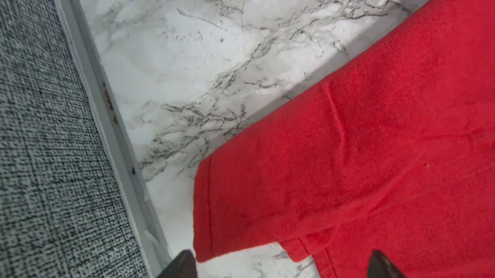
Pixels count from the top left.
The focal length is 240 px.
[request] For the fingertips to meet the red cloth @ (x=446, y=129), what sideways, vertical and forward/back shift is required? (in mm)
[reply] right by 126 mm, up by 5 mm, forward by 96 mm
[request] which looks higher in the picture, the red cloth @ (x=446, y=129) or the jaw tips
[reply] the red cloth @ (x=446, y=129)
